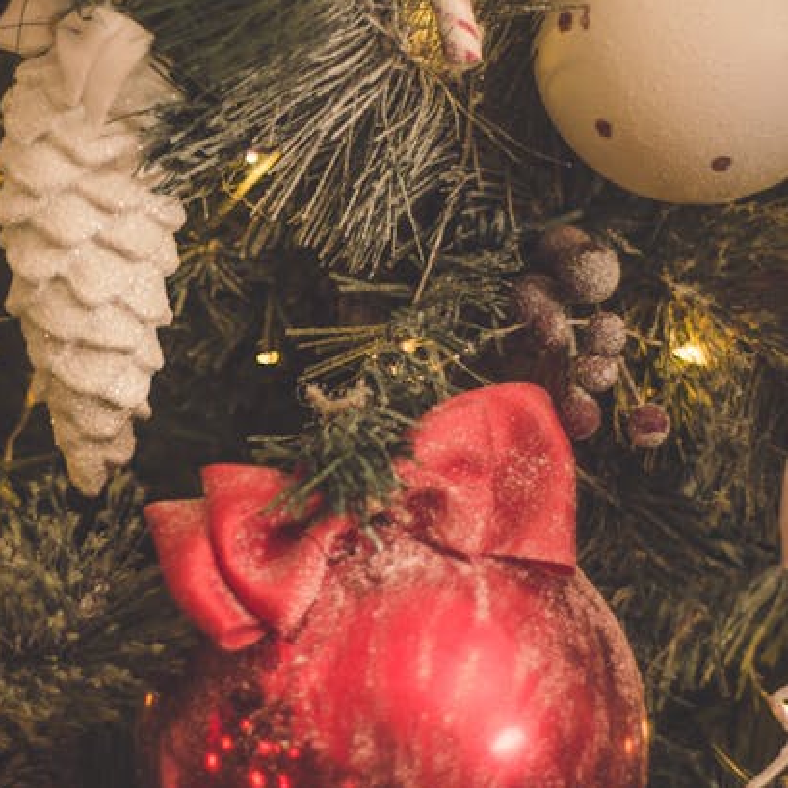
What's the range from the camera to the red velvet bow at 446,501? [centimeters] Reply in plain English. The distance from the camera to the red velvet bow at 446,501 is 60.2 cm.
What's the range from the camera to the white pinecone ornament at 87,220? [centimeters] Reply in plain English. The distance from the camera to the white pinecone ornament at 87,220 is 60.8 cm.
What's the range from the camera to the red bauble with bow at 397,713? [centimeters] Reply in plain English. The distance from the camera to the red bauble with bow at 397,713 is 59.1 cm.
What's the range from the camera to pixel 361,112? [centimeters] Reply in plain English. The distance from the camera to pixel 361,112 is 61.7 cm.
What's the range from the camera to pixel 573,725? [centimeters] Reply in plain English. The distance from the camera to pixel 573,725 is 59.8 cm.
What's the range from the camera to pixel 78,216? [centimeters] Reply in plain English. The distance from the camera to pixel 78,216 is 60.8 cm.
